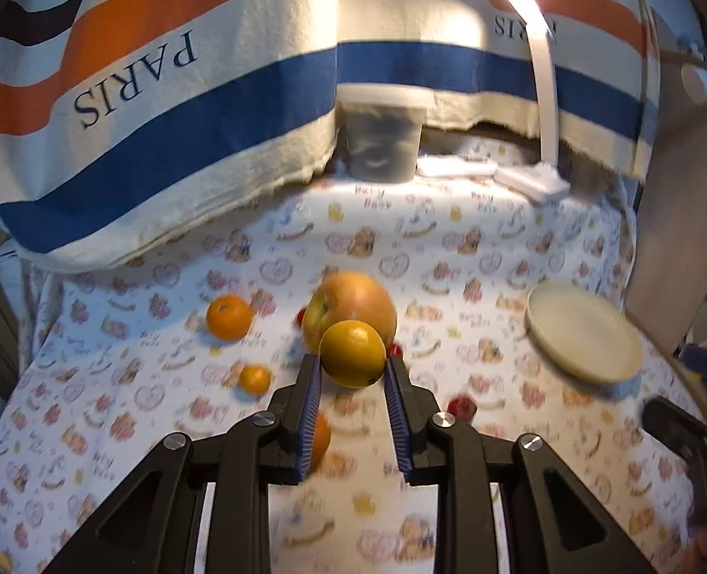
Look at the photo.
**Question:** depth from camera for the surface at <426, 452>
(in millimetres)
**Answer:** It's 68 millimetres away.

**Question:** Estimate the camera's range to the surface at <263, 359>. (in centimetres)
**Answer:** That's 28.5 centimetres.

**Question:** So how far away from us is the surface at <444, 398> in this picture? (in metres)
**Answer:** Around 0.251 metres.

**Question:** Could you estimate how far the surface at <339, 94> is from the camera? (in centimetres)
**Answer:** Looks like 25.5 centimetres.

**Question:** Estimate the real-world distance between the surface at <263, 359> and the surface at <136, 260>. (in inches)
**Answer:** That's roughly 7.6 inches.

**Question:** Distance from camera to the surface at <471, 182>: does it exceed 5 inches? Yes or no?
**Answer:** Yes.

